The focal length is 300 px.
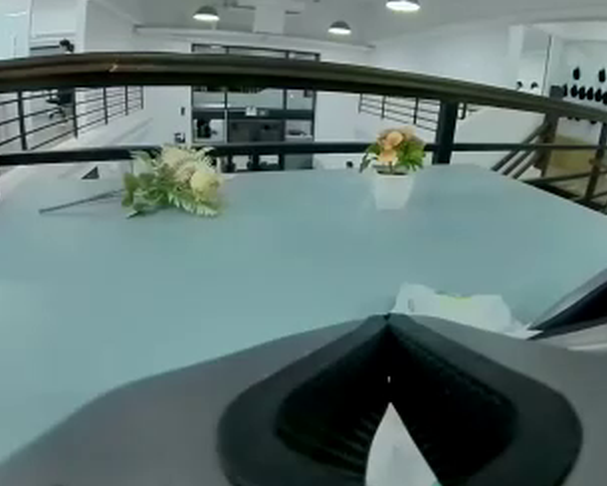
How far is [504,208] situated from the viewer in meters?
0.52

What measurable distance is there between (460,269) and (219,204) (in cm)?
38.5

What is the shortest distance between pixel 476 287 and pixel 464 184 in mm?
428

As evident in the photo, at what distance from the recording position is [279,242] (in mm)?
413

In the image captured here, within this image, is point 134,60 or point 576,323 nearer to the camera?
point 576,323

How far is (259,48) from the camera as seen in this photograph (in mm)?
5776

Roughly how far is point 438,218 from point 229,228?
335 mm

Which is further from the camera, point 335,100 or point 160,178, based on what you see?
point 335,100

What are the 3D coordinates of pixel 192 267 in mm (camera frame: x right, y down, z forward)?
(-128, 31, 359)

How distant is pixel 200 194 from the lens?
469 mm

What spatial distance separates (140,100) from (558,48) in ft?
27.99

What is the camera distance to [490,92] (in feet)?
2.67

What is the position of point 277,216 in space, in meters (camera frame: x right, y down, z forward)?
(-0.041, -0.041, 0.483)

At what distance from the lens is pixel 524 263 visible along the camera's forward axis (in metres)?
0.34

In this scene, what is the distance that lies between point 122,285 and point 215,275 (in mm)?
101

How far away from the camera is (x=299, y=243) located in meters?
0.41

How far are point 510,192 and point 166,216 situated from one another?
2.359 feet

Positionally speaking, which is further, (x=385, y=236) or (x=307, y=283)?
(x=385, y=236)

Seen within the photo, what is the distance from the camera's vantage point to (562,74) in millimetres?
3348

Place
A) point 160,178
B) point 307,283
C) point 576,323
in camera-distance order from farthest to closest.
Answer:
point 160,178 → point 307,283 → point 576,323

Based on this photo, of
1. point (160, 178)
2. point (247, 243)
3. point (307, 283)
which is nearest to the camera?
point (307, 283)

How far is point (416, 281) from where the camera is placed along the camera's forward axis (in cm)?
33.1

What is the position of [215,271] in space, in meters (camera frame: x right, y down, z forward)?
(-0.099, 0.034, 0.355)
